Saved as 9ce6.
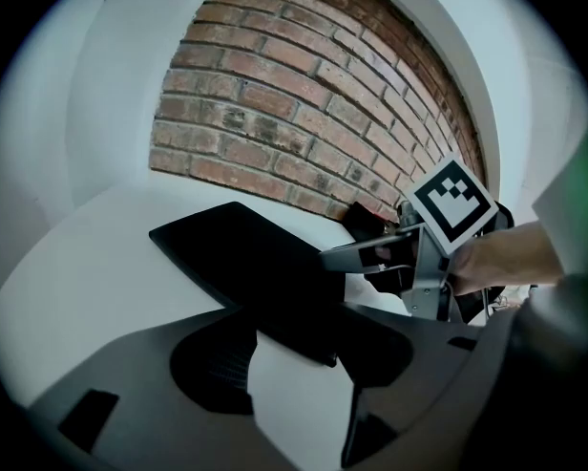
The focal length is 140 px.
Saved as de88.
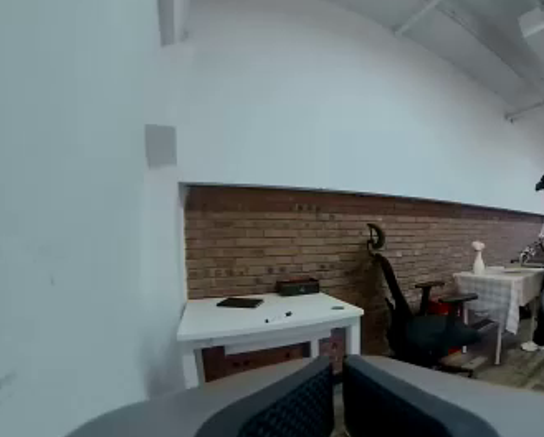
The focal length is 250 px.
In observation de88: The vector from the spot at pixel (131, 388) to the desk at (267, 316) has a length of 605 mm.
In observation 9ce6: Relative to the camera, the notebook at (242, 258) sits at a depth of 137 mm.
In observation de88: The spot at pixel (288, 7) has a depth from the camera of 1649 mm.
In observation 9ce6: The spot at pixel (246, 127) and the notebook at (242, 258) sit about 271 mm from each other.
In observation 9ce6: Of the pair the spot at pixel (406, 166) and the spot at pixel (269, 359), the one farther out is the spot at pixel (406, 166).
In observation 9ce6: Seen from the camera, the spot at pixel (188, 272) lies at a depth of 118 mm.
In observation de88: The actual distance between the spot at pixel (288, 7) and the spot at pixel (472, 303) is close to 2851 mm.
